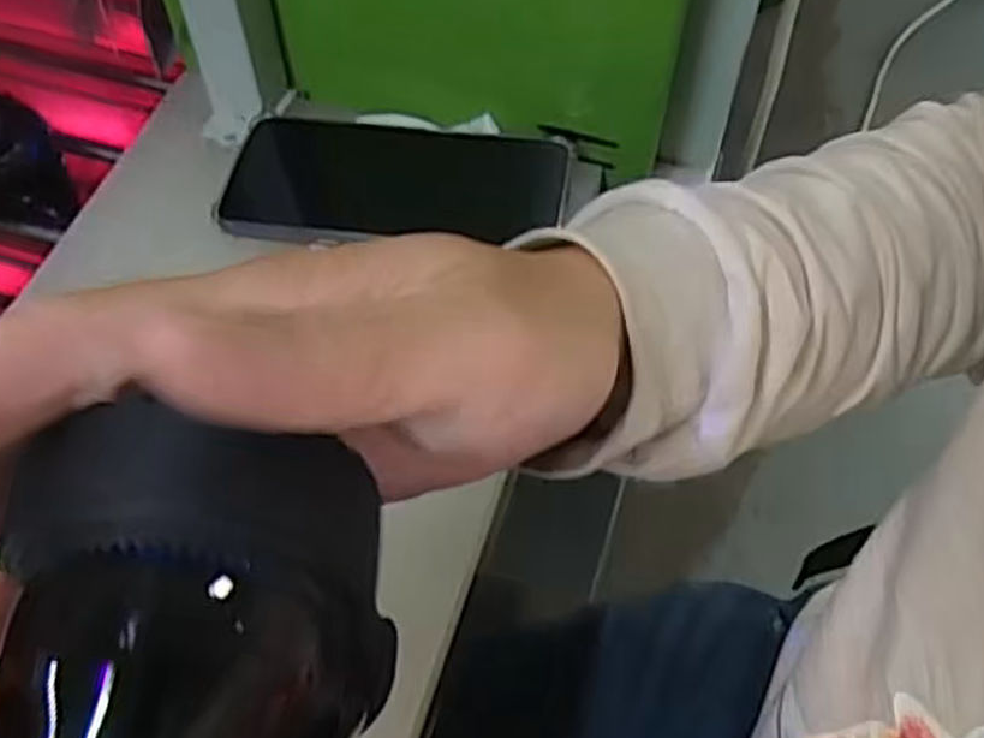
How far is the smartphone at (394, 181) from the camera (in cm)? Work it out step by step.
Edges: (229, 175), (566, 197)
Physical span parallel to the image plane ≈ 17.5 cm
Span in pixels = √((566 - 229)² + (197 - 175)²) = 338 px
Focal length ≈ 940 px
Distance from the camera = focal length × physical span / span in pixels = 940 × 17.5 / 338 = 48.7 cm
